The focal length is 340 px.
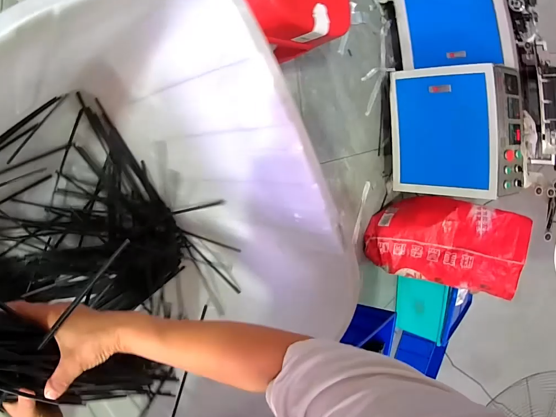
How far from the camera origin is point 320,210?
0.41 meters

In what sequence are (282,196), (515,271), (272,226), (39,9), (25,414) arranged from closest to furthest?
(39,9) → (25,414) → (282,196) → (272,226) → (515,271)

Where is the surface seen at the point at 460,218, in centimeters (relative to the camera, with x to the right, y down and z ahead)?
(67.6, 4.7, 112.9)

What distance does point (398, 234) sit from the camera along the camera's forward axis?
1261 millimetres

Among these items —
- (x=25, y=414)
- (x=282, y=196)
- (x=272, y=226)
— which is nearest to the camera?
(x=25, y=414)

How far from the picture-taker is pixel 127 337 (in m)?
0.28

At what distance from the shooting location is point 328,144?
44.63 inches

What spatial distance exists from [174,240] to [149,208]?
0.08 m

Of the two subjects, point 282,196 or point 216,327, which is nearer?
point 216,327

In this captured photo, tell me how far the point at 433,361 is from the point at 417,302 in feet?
1.66

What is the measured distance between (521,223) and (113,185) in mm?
1227

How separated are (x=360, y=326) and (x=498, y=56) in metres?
1.08

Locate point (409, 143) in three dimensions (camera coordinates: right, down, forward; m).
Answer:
(0.479, -0.228, 1.156)

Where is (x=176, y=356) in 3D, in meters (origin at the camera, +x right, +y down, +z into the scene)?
(-0.092, 0.140, 0.289)

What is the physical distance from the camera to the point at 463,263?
3.650ft

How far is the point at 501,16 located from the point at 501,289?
0.99m

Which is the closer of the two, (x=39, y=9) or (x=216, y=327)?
(x=39, y=9)

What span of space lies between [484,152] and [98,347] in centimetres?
113.9

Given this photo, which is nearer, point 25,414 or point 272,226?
point 25,414

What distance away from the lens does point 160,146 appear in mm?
538

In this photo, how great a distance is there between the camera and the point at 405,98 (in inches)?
44.02

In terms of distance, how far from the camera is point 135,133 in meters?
0.56

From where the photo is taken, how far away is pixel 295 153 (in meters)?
0.38
